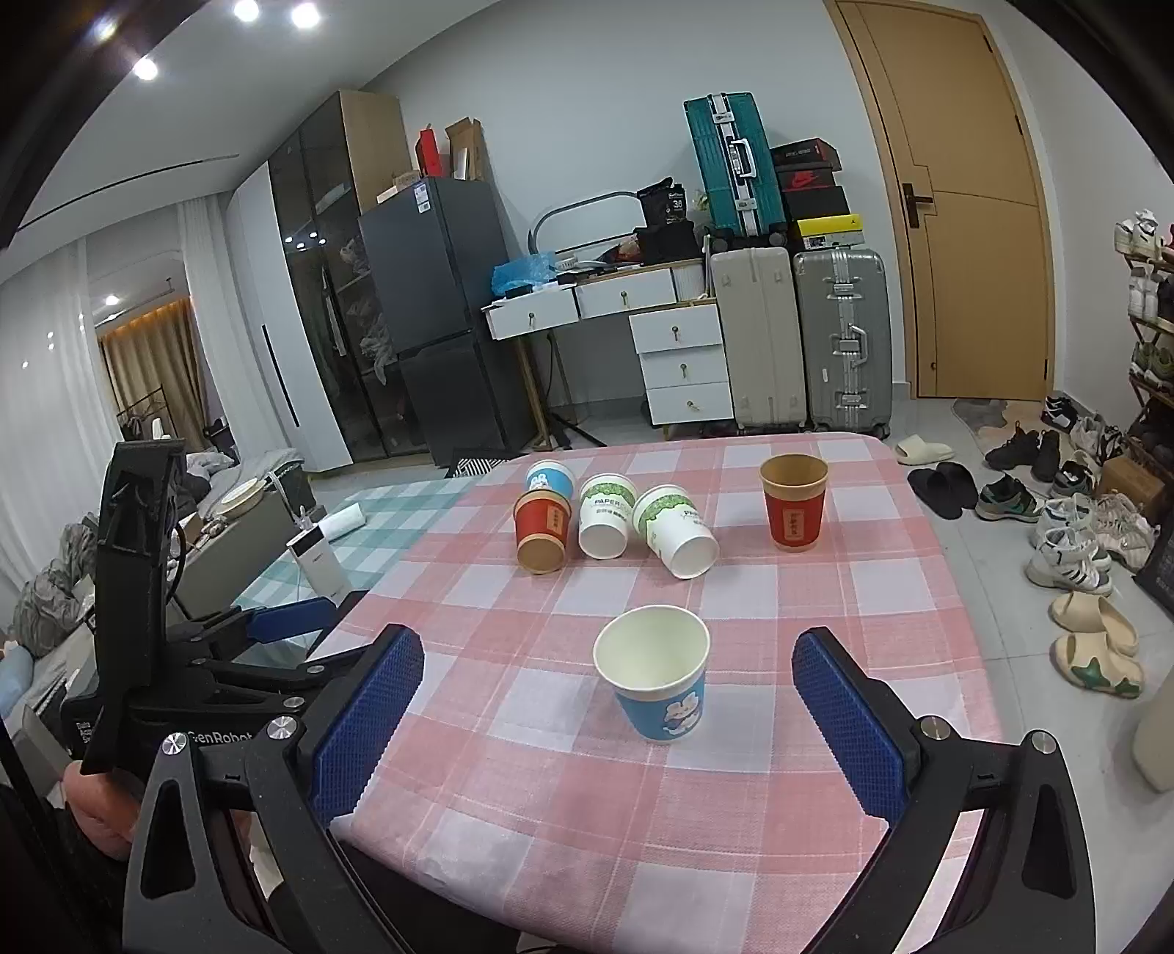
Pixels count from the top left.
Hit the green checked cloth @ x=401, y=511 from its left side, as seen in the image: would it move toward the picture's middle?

Yes

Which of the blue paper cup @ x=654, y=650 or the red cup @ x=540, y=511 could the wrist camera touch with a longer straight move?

The red cup

